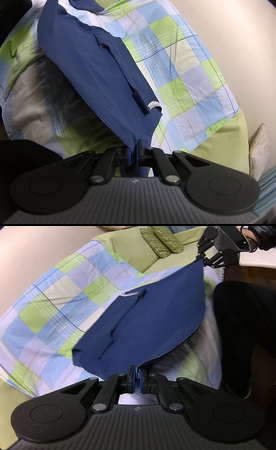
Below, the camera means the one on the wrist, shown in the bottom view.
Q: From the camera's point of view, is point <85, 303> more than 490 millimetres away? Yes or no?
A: Yes
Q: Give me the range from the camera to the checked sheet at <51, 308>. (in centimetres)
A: Looks like 53.0 centimetres.
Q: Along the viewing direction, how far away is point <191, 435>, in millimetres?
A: Point <191, 435> sits about 40 millimetres away.
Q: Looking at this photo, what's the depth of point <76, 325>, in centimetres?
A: 60.5 centimetres from the camera.
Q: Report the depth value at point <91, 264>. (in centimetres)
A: 65.2 centimetres.
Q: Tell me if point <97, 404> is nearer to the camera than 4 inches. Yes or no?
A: Yes
